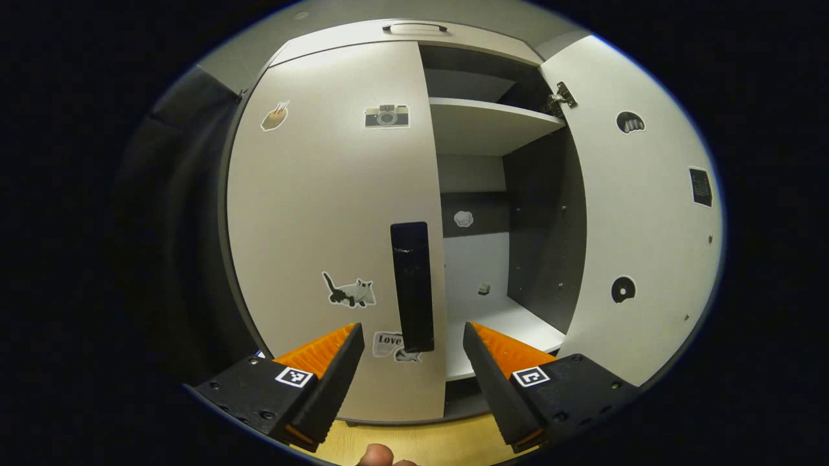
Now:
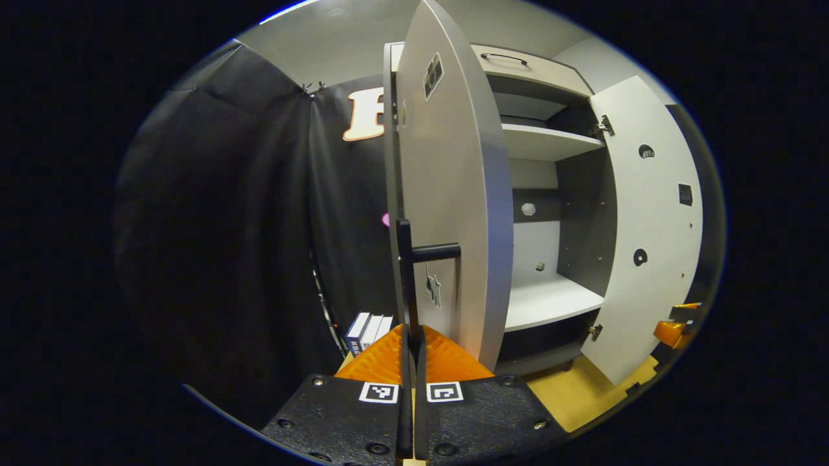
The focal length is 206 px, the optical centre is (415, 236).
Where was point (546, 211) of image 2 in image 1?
[489, 221]
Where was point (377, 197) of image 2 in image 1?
hidden
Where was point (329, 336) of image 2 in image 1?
hidden
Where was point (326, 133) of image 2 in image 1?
hidden
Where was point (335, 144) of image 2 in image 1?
hidden
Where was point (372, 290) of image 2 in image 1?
hidden
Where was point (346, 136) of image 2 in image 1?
hidden
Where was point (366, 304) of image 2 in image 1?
hidden
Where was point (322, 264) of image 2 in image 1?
hidden
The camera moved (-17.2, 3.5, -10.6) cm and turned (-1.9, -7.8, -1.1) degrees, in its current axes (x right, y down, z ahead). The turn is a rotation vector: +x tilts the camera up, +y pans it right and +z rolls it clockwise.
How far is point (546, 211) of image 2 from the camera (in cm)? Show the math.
In image 1: (489, 221)
Lens distortion: too large to triangulate
Estimated depth ≈ 57.2 cm
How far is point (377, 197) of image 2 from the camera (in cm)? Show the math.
In image 1: hidden, so can't triangulate
Estimated depth ≈ 74.2 cm
